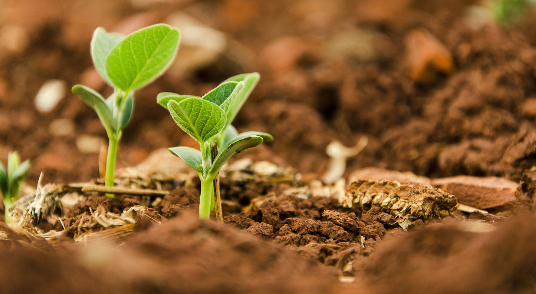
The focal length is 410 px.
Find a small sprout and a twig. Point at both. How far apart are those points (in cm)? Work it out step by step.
Small sprout: pixel (125, 76), depth ≈ 16.7 cm
Twig: pixel (121, 190), depth ≈ 17.3 cm
Offset in the image plane ≈ 4.7 cm
Depth offset = 17.3 - 16.7 = 0.6 cm
Straight-line distance = √(offset in the image plane² + depth offset²) = √(4.7² + 0.6²) = 4.7 cm
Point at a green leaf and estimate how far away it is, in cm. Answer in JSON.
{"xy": [142, 56], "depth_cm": 16.4}
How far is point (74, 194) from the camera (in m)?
0.187
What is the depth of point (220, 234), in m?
0.121
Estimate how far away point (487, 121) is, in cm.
22.4
